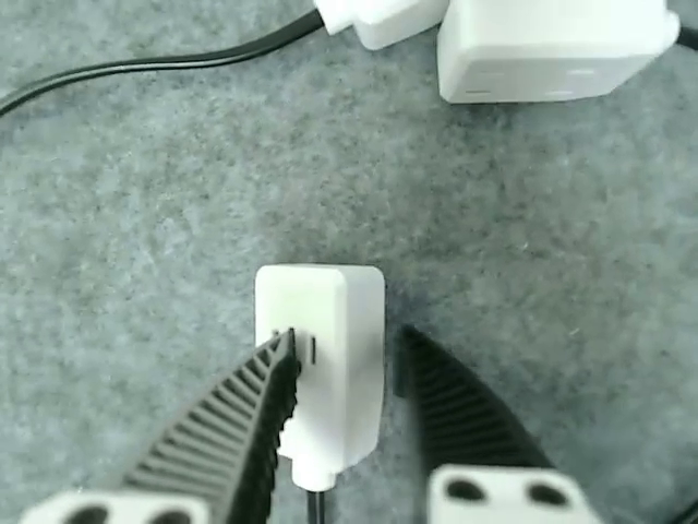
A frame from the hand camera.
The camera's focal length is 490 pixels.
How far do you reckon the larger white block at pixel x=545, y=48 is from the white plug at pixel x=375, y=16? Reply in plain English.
Close to 42 mm.
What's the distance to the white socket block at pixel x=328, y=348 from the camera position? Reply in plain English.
Estimated at 121 mm.
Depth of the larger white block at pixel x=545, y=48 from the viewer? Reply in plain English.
Maybe 115 mm.
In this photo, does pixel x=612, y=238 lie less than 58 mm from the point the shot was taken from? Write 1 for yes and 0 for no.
0
